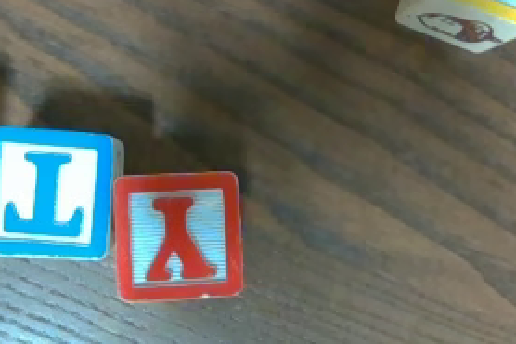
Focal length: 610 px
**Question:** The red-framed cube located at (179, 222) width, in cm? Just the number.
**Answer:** 3.0

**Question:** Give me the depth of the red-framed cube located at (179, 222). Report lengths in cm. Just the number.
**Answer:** 14.5

